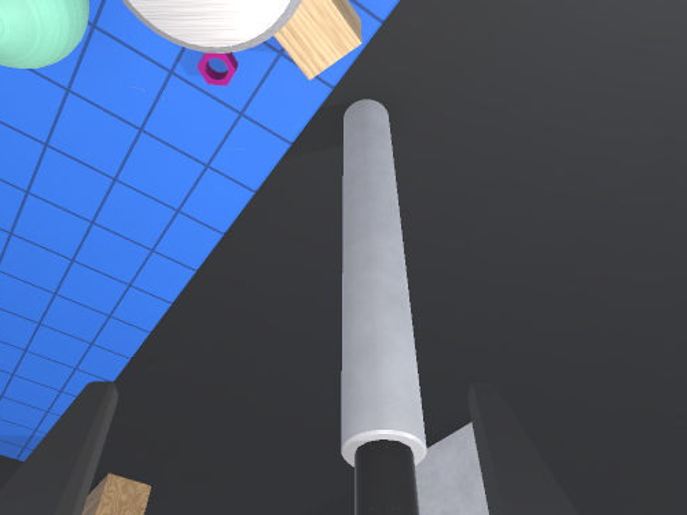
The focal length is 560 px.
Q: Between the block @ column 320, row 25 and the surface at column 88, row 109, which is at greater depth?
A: surface at column 88, row 109
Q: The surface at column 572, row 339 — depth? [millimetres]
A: 1576
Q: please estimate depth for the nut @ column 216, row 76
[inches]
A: 12.7
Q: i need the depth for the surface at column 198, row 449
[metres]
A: 2.016
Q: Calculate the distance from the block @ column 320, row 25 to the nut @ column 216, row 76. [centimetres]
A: 7.9
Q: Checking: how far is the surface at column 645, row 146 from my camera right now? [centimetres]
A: 115.5
